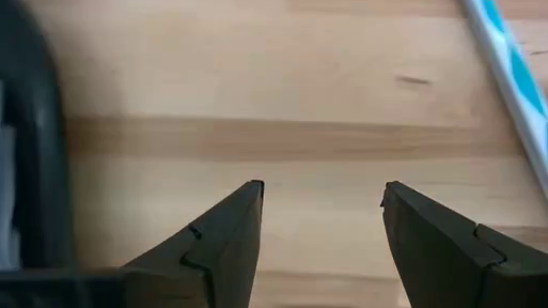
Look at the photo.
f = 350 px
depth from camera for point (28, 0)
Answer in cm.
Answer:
Roughly 15 cm.
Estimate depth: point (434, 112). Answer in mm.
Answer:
Roughly 144 mm.
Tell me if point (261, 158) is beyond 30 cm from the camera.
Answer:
No.
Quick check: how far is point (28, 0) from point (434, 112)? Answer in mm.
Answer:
Roughly 179 mm.
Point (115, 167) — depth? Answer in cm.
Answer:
Roughly 16 cm.
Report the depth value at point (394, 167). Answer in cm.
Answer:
Roughly 15 cm.
